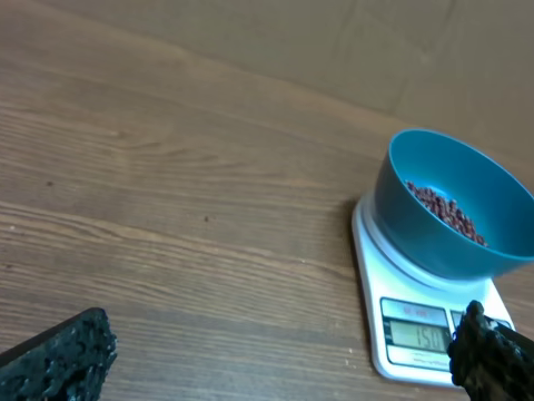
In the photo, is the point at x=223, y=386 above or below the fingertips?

below

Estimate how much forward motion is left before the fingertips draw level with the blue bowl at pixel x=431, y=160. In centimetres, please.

31.7

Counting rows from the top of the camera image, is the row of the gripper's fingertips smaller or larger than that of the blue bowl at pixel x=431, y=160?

larger

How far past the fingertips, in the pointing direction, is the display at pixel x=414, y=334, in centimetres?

14.9

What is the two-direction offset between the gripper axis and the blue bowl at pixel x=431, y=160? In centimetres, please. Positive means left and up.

-16.0, -6.6

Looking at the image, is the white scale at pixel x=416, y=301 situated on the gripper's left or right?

right

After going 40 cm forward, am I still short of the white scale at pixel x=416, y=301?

nope

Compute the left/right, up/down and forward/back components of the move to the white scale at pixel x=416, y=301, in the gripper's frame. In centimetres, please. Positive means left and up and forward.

-11.3, -14.8, 17.8

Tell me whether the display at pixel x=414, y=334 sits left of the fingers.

nope

